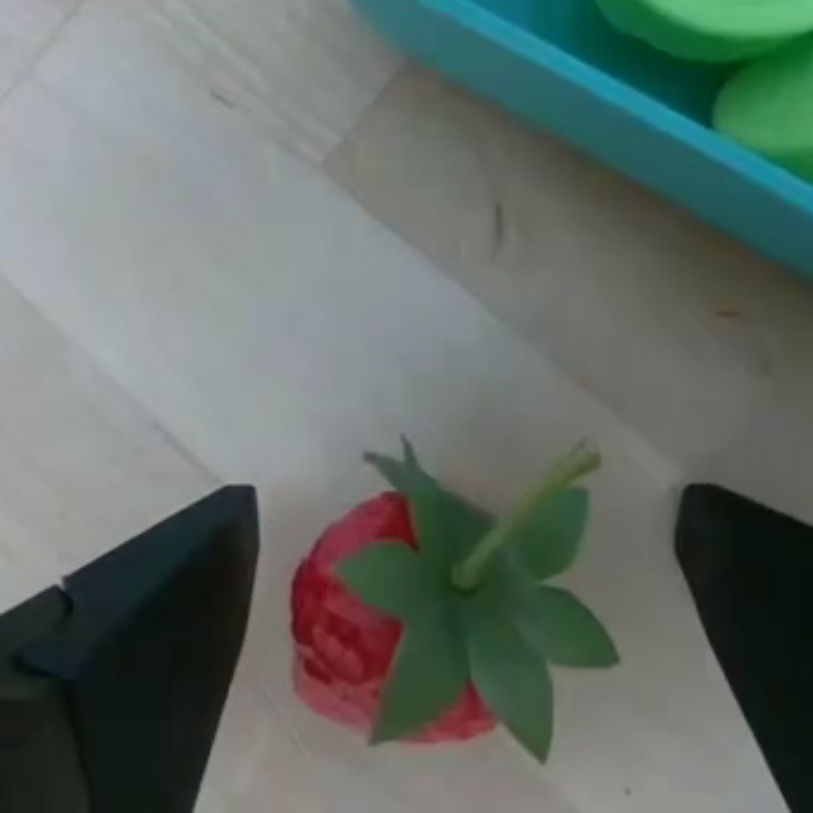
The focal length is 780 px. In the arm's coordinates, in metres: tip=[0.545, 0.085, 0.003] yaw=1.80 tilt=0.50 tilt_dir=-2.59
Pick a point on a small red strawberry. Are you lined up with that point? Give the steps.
Small red strawberry: pixel (435, 630)
Going straight down, the gripper lands at: (477, 526)
Error right in the image ≈ -0.002 m
Error up in the image ≈ -0.009 m
Image right, in the arm's axes = (cos(yaw), sin(yaw)) = (cos(1.80), sin(1.80)) = (-0.227, 0.974)
Image up, in the arm's axes = (-sin(yaw), cos(yaw)) = (-0.974, -0.227)
Move = error right × image right + error up × image up = -0.002 × (-0.227, 0.974) + (-0.009) × (-0.974, -0.227) = (0.009, 0.000) m
New position = tip + move = (0.545, 0.085) + (0.009, 0.000) = (0.554, 0.085) m
Distance to move = √(0.009² + 0.000²) = 0.009 m
Lined up (within 0.02 m)? 0.009 < 0.02, so yes
